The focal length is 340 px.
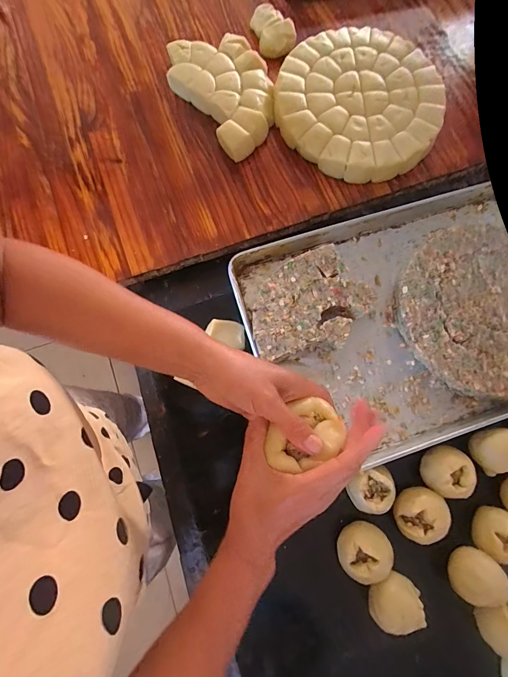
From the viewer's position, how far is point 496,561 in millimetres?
500

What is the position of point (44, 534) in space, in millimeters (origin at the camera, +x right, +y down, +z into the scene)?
(-141, 131, 226)

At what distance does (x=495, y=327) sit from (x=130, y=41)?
914mm

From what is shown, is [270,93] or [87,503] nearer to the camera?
[87,503]

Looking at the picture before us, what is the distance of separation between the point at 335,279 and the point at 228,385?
0.366 metres

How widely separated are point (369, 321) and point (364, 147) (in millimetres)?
315

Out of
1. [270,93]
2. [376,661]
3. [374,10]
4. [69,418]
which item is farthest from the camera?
[374,10]

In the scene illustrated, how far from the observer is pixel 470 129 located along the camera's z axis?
0.680m

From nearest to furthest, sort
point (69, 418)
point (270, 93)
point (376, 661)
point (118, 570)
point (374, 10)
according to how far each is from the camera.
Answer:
point (118, 570) → point (69, 418) → point (376, 661) → point (270, 93) → point (374, 10)

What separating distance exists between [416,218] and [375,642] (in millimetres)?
723

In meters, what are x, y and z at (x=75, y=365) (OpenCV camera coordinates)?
(-0.590, 0.090, 1.114)

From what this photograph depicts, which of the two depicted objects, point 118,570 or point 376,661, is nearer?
point 118,570

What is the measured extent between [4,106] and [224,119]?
43.6cm

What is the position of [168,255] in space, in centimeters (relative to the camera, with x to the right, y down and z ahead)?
(-15.4, -15.0, 60.6)

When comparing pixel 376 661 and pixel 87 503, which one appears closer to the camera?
pixel 87 503

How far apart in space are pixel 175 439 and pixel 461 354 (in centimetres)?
49.6

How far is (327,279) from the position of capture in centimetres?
57.7

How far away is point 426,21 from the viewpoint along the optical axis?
2.575 ft

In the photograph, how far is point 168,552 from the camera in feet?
2.047

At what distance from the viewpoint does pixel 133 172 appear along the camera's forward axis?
2.104 feet

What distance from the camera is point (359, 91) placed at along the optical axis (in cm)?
64.5

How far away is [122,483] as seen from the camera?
363mm

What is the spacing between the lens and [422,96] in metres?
0.646
